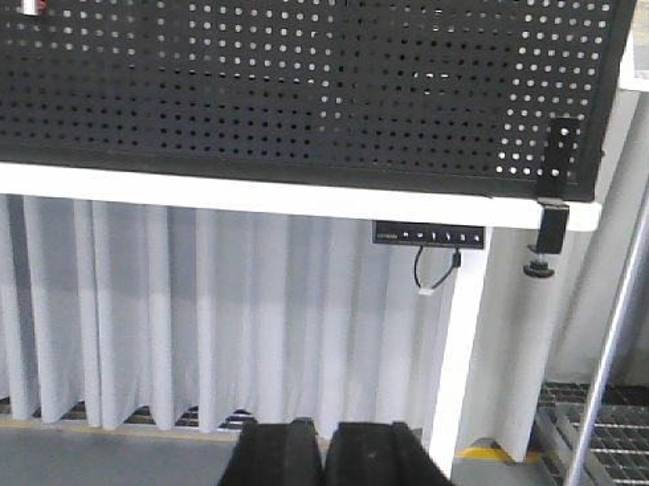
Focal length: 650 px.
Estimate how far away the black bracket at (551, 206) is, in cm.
74.3
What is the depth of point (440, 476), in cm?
9.8
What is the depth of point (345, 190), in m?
0.77
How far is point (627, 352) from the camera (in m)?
1.84
